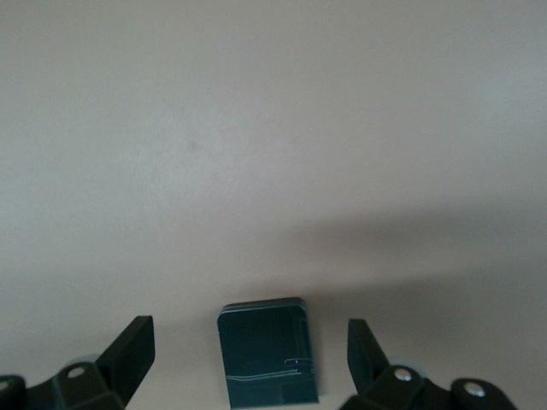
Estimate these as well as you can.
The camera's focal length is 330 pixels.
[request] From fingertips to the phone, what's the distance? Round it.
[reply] 11 cm
